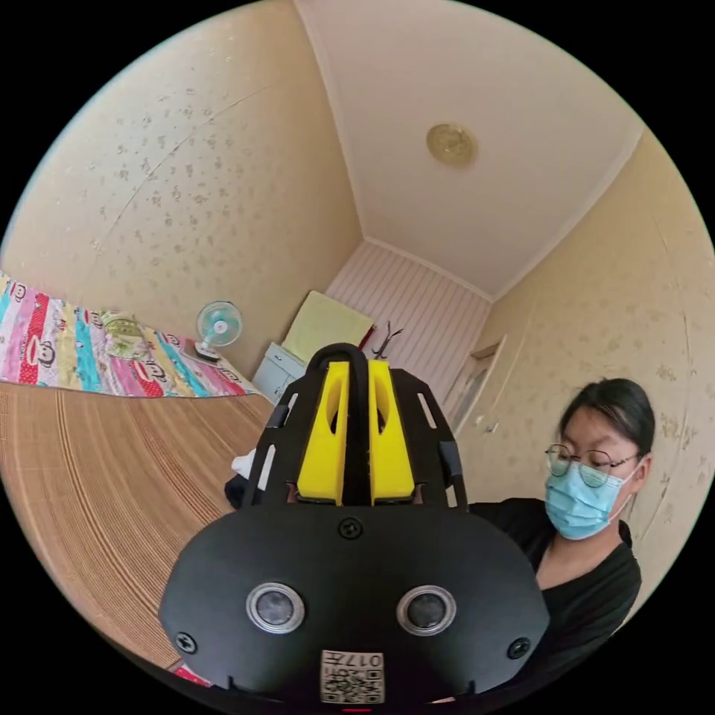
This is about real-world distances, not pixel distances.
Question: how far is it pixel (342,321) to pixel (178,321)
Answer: About 1.92 m apart.

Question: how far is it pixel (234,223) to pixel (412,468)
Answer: About 1.96 m apart.

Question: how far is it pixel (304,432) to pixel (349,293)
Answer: About 3.25 m apart.

